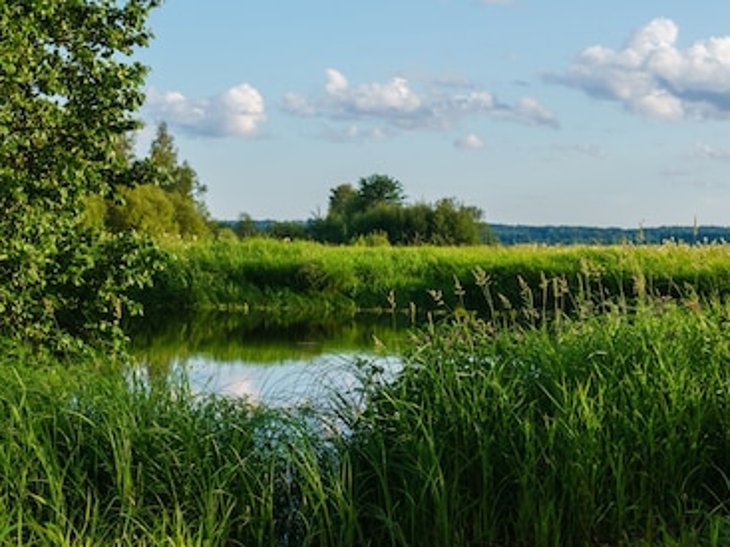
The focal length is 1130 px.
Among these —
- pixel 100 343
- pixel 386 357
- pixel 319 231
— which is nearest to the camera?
pixel 386 357

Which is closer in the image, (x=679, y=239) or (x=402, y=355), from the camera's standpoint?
(x=402, y=355)

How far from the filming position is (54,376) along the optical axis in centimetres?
682

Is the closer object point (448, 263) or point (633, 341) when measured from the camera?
point (633, 341)

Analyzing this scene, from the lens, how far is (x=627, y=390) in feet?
22.1

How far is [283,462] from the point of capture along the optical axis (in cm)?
657

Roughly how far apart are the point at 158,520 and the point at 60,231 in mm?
4843

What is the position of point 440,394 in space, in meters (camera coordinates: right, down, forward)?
(0.44, 0.71, 6.64)

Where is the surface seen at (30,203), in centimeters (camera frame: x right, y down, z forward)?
(-293, -61, 973)

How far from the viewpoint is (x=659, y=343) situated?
7.03 metres

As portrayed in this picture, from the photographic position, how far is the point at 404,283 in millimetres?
25498

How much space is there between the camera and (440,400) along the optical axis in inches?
264

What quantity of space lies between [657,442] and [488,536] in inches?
44.1

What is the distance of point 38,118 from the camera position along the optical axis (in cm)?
982

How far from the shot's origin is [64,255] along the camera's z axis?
9.97 metres

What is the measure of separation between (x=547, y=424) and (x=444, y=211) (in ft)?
156

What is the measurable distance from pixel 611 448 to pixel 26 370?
353 centimetres

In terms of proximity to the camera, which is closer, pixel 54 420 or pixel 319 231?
pixel 54 420

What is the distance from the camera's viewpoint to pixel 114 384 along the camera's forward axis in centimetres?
665

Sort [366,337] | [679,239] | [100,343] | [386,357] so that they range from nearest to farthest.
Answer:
[386,357], [100,343], [366,337], [679,239]

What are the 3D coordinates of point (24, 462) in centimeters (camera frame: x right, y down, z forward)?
(-180, 100, 591)

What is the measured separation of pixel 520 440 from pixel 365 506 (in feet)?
3.17

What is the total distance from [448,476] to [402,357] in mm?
872
